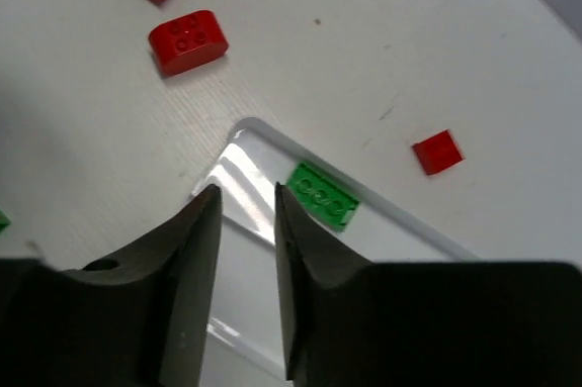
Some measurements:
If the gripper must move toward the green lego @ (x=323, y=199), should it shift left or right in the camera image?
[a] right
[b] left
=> a
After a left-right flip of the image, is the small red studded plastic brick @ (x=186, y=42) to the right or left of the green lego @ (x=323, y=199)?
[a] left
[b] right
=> b
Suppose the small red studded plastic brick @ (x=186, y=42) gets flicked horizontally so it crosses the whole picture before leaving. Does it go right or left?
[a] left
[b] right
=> b
